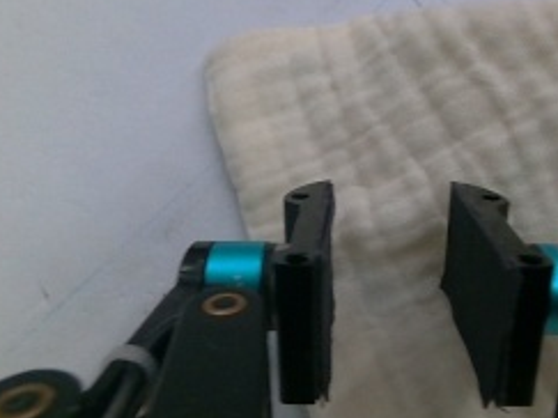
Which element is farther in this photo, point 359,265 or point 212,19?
point 212,19

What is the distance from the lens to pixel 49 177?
0.124 meters

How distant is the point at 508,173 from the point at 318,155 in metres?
0.045

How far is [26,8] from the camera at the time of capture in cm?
14.4

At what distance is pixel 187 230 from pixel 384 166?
49 mm

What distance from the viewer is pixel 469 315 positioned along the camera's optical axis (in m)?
0.082

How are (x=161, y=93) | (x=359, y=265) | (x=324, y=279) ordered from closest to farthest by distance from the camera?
1. (x=324, y=279)
2. (x=359, y=265)
3. (x=161, y=93)

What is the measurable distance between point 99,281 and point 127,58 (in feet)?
0.194

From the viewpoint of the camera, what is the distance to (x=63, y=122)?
0.424ft

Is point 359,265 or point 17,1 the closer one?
point 359,265

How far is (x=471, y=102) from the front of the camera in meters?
0.118

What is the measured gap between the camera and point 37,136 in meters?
0.128

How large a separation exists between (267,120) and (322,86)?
0.056ft

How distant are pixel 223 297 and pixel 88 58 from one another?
92mm

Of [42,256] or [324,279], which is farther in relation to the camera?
[42,256]

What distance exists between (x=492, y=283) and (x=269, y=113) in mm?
73

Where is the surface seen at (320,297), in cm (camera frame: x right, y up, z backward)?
(0.6, -1.3, -7.1)

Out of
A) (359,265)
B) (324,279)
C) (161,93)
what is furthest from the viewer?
(161,93)

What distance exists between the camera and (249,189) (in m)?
0.119

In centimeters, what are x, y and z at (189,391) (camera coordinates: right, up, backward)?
(-1.0, -2.0, -5.6)

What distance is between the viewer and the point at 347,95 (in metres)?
0.126

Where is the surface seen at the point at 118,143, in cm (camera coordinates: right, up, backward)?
(-3.8, 1.6, -12.6)

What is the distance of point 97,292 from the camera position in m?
0.113
